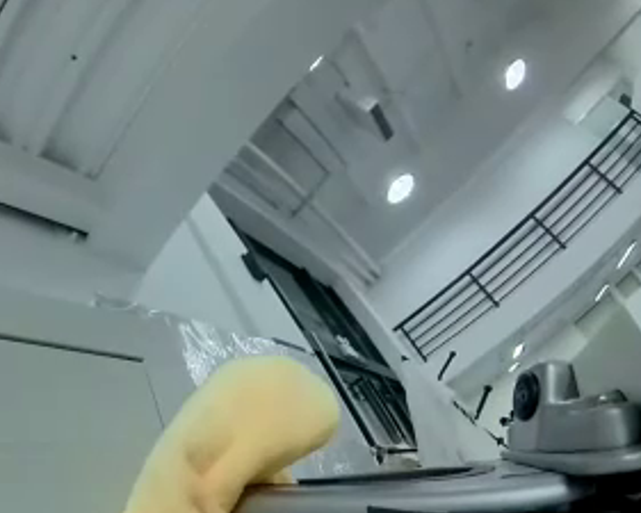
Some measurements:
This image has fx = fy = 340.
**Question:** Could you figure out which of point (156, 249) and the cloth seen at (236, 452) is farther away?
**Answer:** point (156, 249)

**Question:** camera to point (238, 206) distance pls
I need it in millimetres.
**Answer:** 3917

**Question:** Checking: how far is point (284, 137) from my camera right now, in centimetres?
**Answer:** 440.8

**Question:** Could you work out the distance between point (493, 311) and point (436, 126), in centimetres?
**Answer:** 306.9

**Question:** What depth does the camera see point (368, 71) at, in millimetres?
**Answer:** 4613

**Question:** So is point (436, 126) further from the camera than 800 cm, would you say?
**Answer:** no

